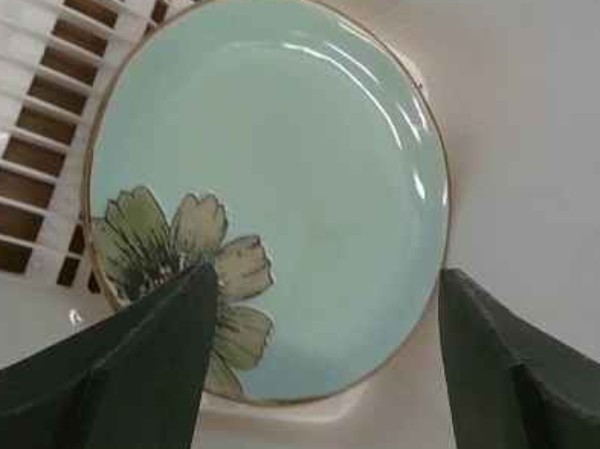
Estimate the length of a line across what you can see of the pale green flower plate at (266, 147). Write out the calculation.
Real span ~ 19.3 cm
Edge pixels: (127, 63), (414, 326)
Span in the image = sqrt((414 - 127)**2 + (326 - 63)**2) = 389 px
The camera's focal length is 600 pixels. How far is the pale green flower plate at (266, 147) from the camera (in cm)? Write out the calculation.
Depth = focal length * real span / span in the image = 600 * 19.3 / 389 = 29.8 cm
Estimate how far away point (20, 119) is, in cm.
25.2
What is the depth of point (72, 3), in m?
0.27
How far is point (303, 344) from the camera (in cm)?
29.5
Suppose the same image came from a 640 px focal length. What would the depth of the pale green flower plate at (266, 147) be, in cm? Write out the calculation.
Depth = focal length * real span / span in the image = 640 * 19.3 / 389 = 31.8 cm
